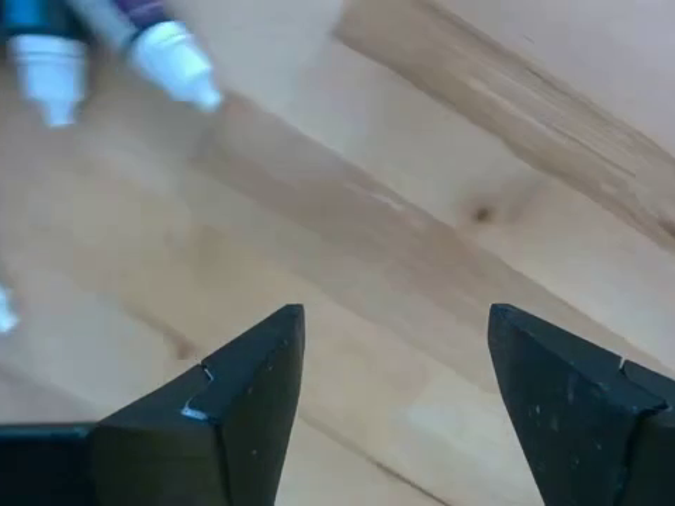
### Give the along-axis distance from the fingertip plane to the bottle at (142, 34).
0.047 m along the approach axis.

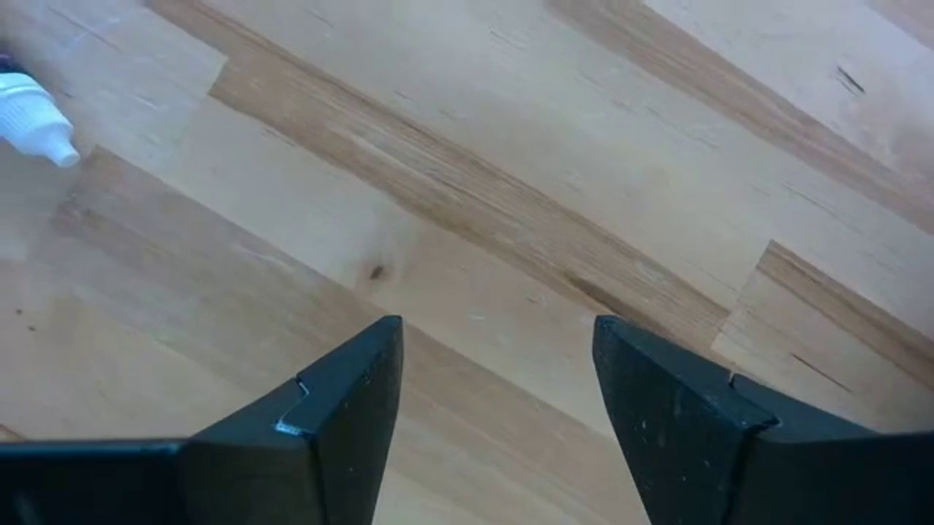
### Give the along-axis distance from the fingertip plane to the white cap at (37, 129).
0.038 m along the approach axis.

